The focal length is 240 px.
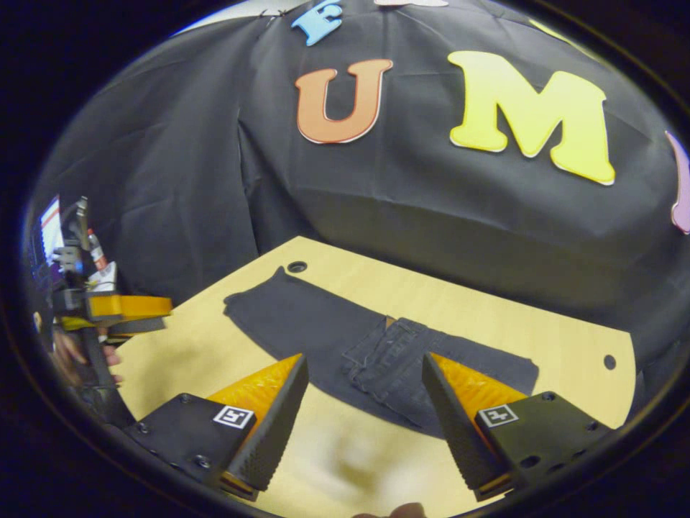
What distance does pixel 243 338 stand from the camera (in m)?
0.394

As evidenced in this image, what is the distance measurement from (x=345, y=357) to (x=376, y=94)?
0.632 meters

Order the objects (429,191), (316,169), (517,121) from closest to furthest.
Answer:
1. (517,121)
2. (429,191)
3. (316,169)

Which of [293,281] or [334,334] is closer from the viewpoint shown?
[334,334]

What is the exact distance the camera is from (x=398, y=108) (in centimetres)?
40.6

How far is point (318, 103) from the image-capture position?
0.514 metres

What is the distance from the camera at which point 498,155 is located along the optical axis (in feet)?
1.090

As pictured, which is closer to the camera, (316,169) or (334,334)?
(334,334)

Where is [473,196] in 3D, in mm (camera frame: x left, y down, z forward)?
(-257, -147, 403)

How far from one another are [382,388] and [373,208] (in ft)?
1.469

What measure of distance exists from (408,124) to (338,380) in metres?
0.570

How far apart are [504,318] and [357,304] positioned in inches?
12.98

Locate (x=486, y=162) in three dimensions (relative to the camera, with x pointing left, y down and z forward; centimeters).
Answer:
(-27.2, -21.8, 35.4)

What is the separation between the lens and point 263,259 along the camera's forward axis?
0.665 metres

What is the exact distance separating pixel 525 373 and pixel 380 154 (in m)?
0.579

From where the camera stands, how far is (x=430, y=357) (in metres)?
0.127

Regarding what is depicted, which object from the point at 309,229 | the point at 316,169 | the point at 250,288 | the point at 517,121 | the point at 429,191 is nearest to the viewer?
the point at 517,121

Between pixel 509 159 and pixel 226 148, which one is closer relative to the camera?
pixel 509 159

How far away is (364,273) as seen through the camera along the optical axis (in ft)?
1.918

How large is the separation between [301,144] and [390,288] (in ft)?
1.747

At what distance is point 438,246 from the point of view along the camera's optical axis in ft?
1.675

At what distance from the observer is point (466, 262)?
19.23 inches

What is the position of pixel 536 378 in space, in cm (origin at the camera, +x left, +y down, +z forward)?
(-30.9, 22.2, 23.0)
